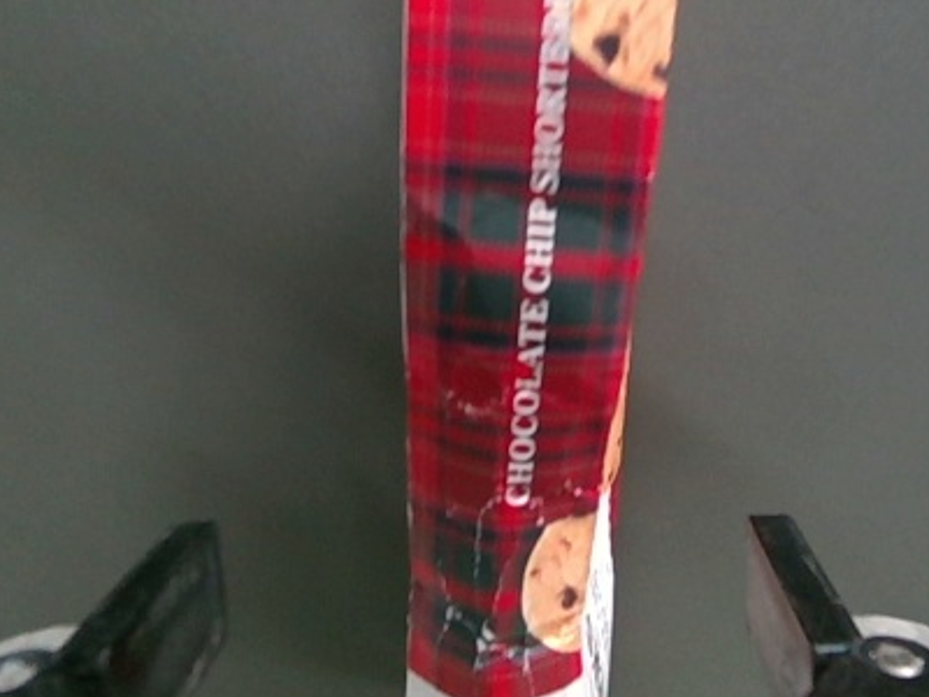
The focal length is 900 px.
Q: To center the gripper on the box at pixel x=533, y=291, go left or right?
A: right
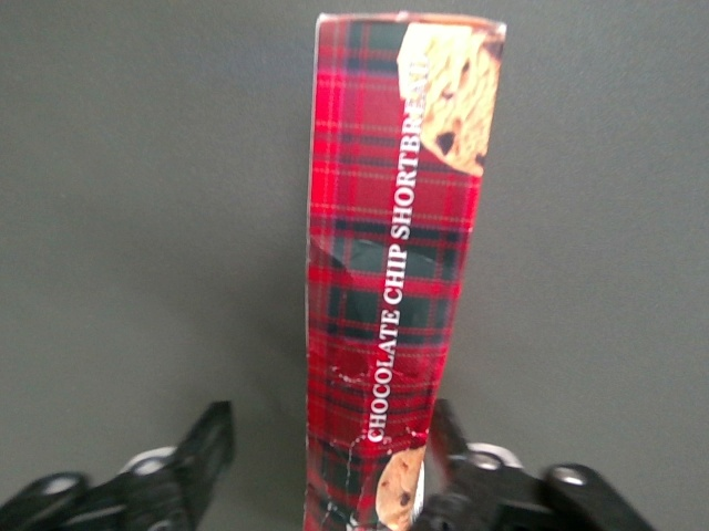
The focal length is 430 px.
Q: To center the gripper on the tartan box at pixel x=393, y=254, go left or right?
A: right
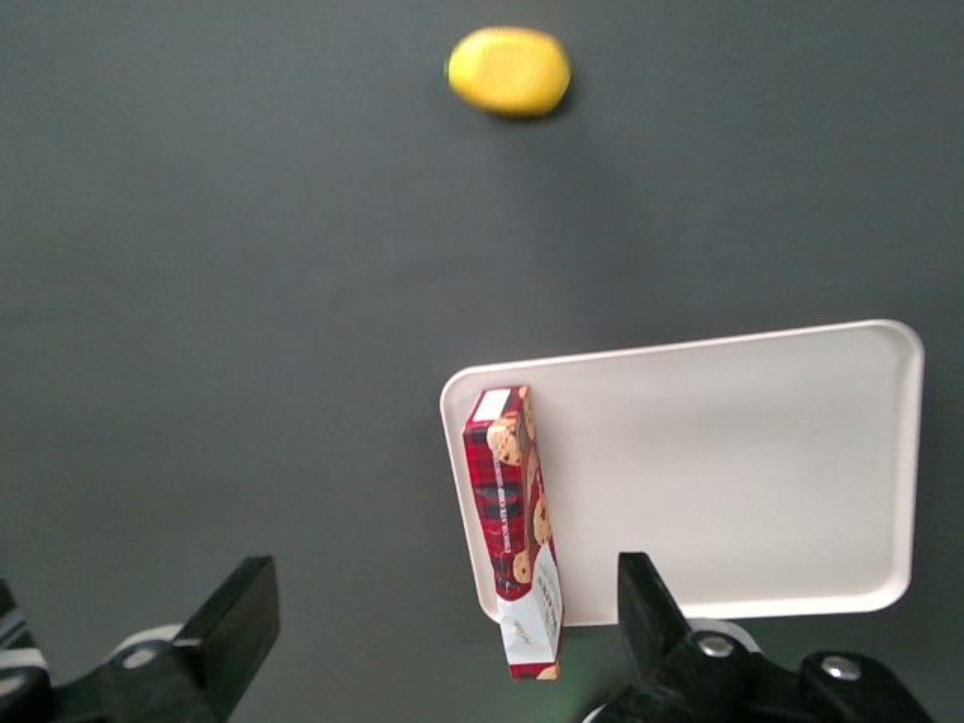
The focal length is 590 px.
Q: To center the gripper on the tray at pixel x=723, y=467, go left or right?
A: right
